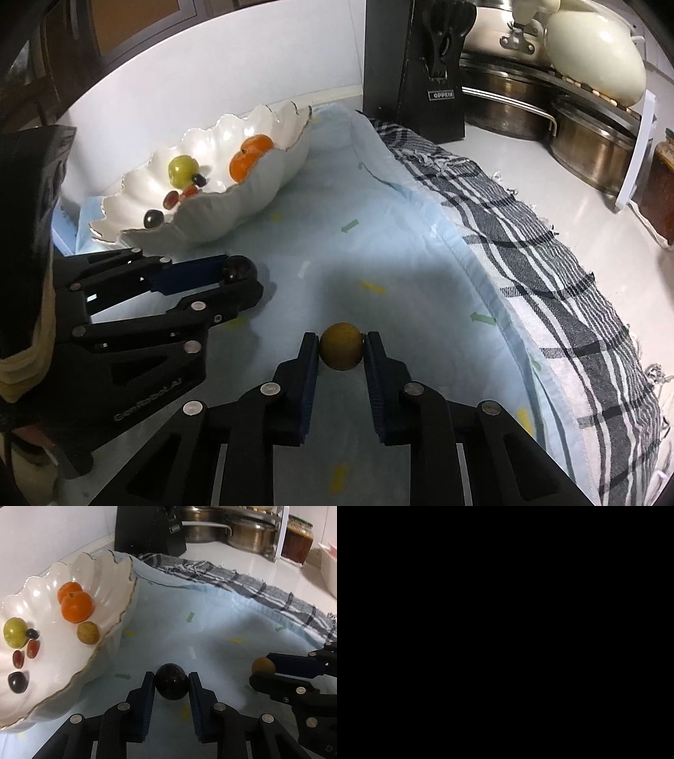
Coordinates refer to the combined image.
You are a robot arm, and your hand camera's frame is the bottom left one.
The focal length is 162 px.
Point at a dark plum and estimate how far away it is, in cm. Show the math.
Pixel: (170, 682)
Endpoints: (157, 690), (185, 673)
Span in pixels = sqrt((185 - 157)^2 + (690 - 673)^2) = 33 px
Physical span ≈ 2.4 cm
Distance from the camera = focal length * physical span / span in pixels = 162 * 2.4 / 33 = 11.8 cm
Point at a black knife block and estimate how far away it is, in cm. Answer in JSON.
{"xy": [147, 510], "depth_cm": 23.9}
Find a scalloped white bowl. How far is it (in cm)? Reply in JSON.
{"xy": [110, 567], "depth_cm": 20.1}
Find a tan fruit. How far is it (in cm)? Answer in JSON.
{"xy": [88, 632], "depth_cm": 16.2}
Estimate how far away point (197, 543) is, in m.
0.407
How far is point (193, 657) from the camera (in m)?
0.159
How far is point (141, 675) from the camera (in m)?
0.150
